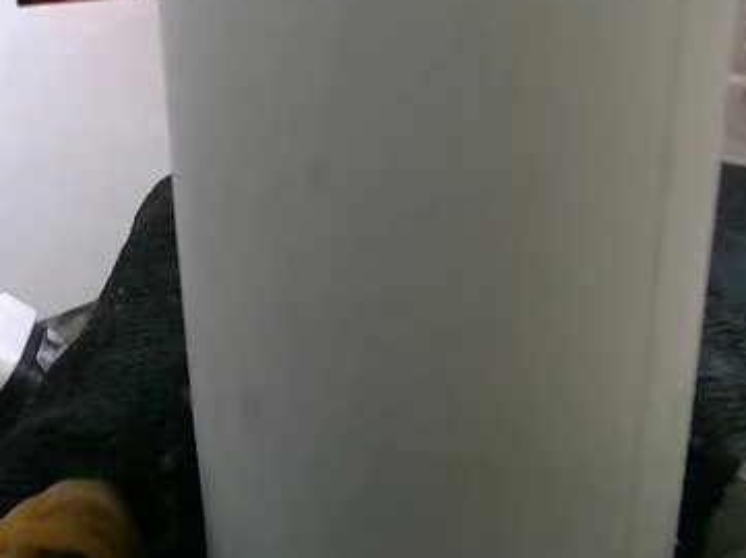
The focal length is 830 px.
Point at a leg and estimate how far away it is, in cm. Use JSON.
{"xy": [449, 166], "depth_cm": 5.6}
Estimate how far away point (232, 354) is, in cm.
6.1
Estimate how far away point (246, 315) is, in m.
0.06
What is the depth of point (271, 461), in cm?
5.9
